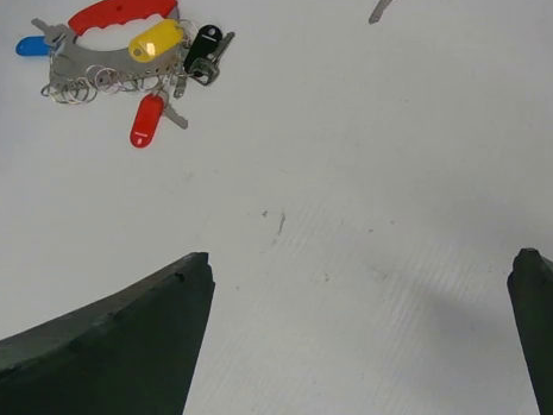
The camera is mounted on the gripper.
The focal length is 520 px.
Query: Checking: how far is the surface at (81, 162) from my camera right now?
(1) 0.498 m
(2) 0.242 m
(3) 0.117 m
(4) 1.027 m
Result: 1
Query: What distance is the surface at (331, 214) from the camera at?
(1) 0.624 m
(2) 0.388 m
Result: 2
Query: Which is closer to the camera if you compare the surface at (35, 409) and the surface at (550, 301)?
(1) the surface at (35, 409)
(2) the surface at (550, 301)
Result: 1
Query: What distance is the surface at (120, 194) from the camera at?
(1) 0.472 m
(2) 0.245 m
(3) 0.913 m
Result: 1
Query: From the camera, how far is the surface at (161, 262)?
(1) 0.699 m
(2) 1.107 m
(3) 0.442 m
Result: 3
Query: Tell me how far it is between the surface at (81, 162) and the surface at (120, 194).
(1) 0.057 m
(2) 0.032 m
Result: 1
Query: How far would I have to move to get from the surface at (161, 262) to the surface at (35, 409) in a straight line?
(1) 0.805 m
(2) 0.371 m
Result: 2
Query: I need the actual distance from the surface at (312, 224) to the surface at (331, 214), not the on-screen one. Use metres.
Result: 0.017 m
